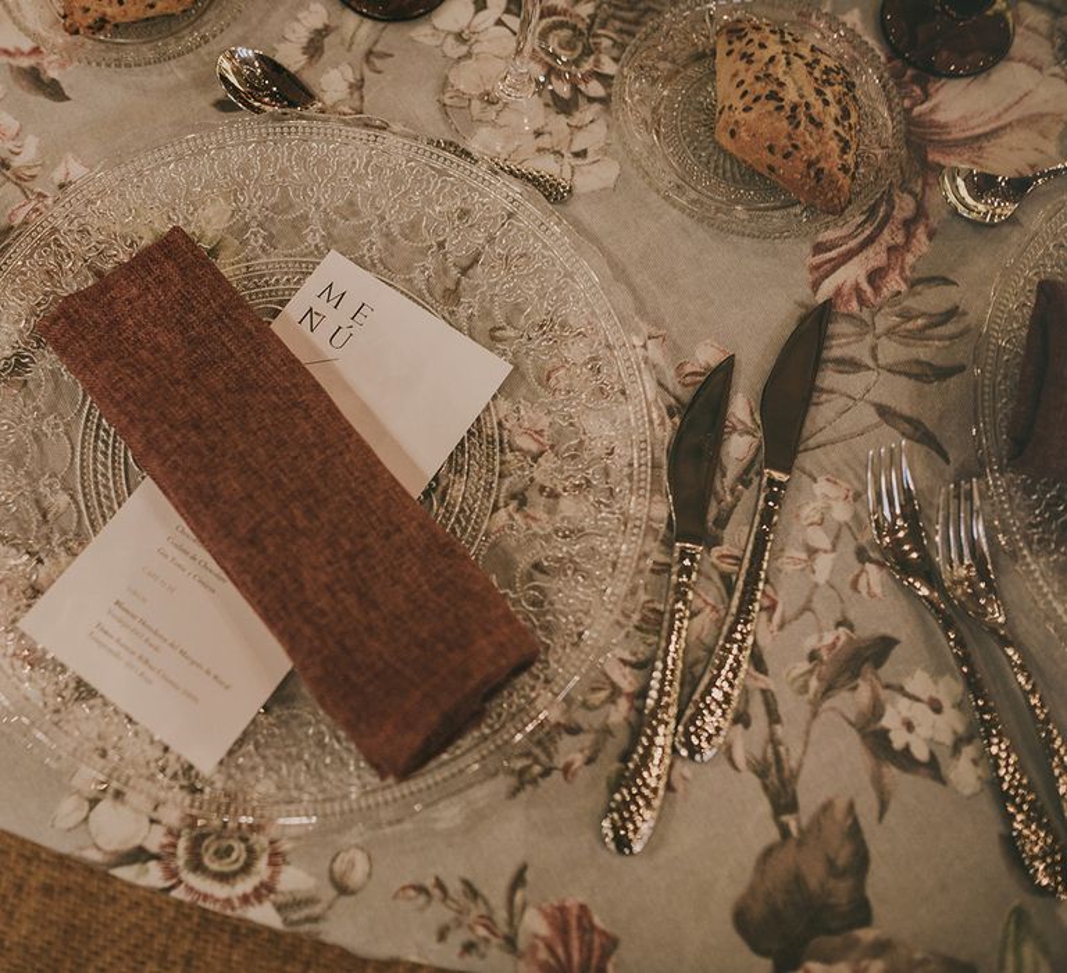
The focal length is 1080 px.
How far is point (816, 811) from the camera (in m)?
0.474
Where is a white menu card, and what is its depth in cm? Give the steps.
Location: (174, 580)
Edge pixels: (107, 697), (428, 313)
Apparent span = √((428 - 107)² + (697 - 313)²) = 500 px
Actual span ≈ 21.8 cm
Depth = focal length × actual span / apparent span = 1080 × 21.8 / 500 = 47.1 cm
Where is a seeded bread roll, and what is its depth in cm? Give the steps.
Location: (787, 110)
Edge pixels: (731, 20), (845, 206)
Apparent span = √((845 - 731)² + (206 - 20)²) = 218 px
Actual span ≈ 10.3 cm
Depth = focal length × actual span / apparent span = 1080 × 10.3 / 218 = 51.0 cm
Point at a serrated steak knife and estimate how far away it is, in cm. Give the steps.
Location: (675, 619)
Edge pixels: (630, 852), (730, 356)
Apparent span = √((730 - 630)² + (852 - 356)²) = 506 px
Actual span ≈ 22.5 cm
Depth = focal length × actual span / apparent span = 1080 × 22.5 / 506 = 48.0 cm
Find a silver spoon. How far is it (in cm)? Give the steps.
Location: (296, 95)
Edge pixels: (216, 64), (571, 189)
Apparent span = √((571 - 216)² + (189 - 64)²) = 376 px
Actual span ≈ 18.8 cm
Depth = focal length × actual span / apparent span = 1080 × 18.8 / 376 = 54.0 cm
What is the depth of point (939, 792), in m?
0.478
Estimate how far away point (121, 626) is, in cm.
46.4
